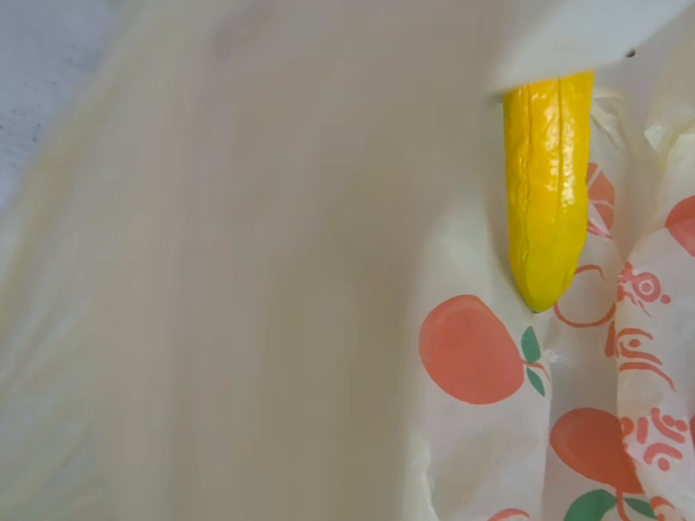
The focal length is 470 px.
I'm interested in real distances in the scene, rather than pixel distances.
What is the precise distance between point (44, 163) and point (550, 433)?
7.78 inches

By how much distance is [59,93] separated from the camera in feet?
0.54

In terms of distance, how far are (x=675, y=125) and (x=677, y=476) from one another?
16.8 cm

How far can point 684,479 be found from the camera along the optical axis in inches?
5.73

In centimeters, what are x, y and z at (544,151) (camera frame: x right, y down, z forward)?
(7.6, -3.8, 18.3)

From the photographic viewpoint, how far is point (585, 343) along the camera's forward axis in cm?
20.2

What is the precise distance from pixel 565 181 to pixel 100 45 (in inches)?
6.91

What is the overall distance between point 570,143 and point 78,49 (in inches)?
7.02

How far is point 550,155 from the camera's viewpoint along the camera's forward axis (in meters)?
0.18

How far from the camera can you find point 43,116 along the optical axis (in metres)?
0.16

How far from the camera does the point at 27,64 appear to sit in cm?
16.4

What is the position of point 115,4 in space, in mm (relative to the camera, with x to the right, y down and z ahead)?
(-82, -84, 183)

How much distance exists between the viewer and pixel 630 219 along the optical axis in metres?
0.24

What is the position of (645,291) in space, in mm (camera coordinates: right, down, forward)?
(133, 13, 203)

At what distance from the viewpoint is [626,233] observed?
0.779 feet

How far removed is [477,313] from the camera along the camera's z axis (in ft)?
0.63
